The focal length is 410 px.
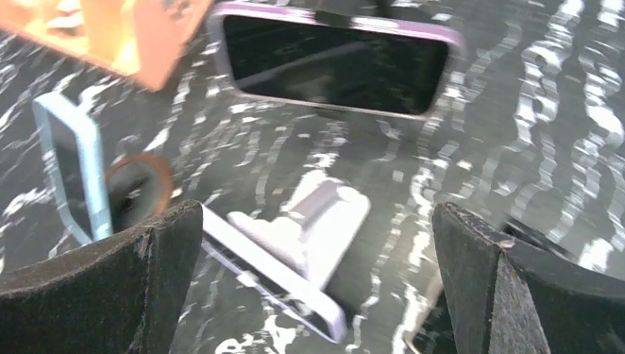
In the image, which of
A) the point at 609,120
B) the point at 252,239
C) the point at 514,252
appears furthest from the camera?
the point at 609,120

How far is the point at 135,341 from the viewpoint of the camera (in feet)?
0.338

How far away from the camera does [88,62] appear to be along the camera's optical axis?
52.8cm

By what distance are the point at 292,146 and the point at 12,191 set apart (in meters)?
0.353

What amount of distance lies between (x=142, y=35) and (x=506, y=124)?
0.372 meters

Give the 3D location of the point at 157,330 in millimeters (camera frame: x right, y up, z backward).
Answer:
(-42, -42, -116)

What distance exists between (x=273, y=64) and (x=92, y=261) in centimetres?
20.0

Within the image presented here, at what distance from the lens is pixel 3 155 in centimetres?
52.8

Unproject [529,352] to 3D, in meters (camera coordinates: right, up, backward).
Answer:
(0.041, -0.033, -0.076)

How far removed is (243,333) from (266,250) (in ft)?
0.381

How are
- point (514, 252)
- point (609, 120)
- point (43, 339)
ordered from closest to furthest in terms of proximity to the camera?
point (43, 339)
point (514, 252)
point (609, 120)

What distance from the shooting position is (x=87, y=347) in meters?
0.084

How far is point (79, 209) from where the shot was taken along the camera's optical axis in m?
0.396

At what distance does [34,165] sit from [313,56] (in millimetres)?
422

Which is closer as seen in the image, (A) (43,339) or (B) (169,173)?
(A) (43,339)

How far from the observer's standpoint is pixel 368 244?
36.2cm

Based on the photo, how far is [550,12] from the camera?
36.6 centimetres

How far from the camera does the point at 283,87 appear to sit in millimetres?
285

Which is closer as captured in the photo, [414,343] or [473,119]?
[414,343]

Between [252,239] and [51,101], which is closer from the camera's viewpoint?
[252,239]

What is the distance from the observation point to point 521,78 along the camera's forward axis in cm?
35.8

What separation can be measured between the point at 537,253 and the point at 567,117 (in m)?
0.304

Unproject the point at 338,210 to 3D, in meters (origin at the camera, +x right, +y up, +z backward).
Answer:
(0.023, -0.029, -0.361)
